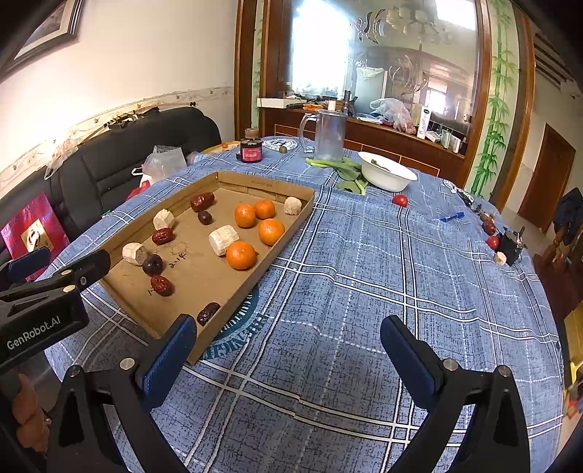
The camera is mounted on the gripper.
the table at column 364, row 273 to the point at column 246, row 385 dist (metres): 0.192
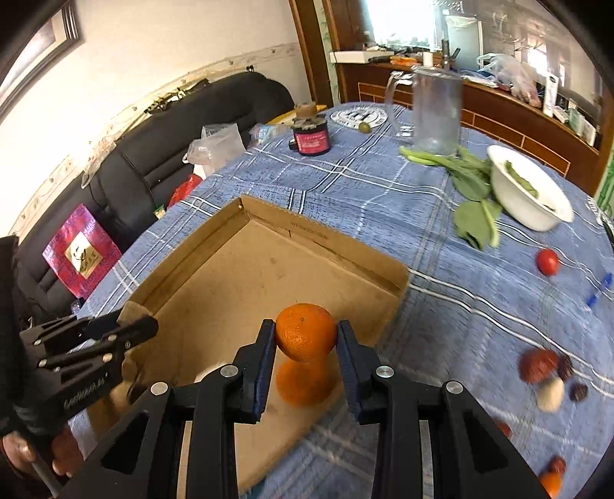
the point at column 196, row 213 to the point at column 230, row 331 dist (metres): 0.203
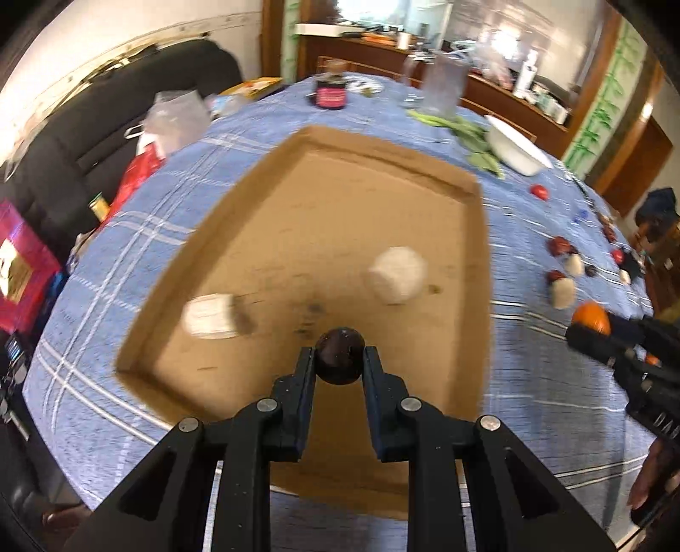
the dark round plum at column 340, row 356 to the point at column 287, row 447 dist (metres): 0.053
